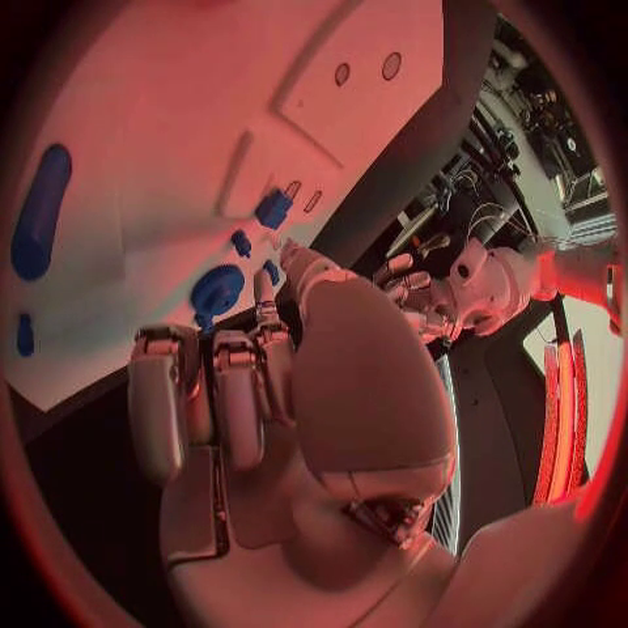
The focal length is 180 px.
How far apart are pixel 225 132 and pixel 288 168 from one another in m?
0.055

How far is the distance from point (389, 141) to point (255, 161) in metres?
0.172

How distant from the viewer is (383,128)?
0.444ft

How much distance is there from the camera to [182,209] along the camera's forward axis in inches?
3.44

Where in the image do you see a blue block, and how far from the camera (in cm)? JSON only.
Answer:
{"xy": [272, 209], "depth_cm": 12.2}

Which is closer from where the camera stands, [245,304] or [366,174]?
[366,174]

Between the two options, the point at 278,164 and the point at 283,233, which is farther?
the point at 283,233

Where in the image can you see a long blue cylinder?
(39, 209)

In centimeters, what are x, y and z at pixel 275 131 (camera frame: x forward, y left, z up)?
(8.9, 2.2, 9.4)

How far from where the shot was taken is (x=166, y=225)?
8.6 centimetres

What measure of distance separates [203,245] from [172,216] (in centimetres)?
3.9

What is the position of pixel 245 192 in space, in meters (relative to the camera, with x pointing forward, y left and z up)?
(0.107, 0.044, 0.068)

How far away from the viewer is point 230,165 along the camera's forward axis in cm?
8.9

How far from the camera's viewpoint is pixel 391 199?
343 millimetres

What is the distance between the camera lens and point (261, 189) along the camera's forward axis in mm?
114

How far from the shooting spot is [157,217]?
77 millimetres

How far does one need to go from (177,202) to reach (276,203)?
0.070 m

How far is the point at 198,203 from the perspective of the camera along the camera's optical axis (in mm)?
93

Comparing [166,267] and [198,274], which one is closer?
[166,267]
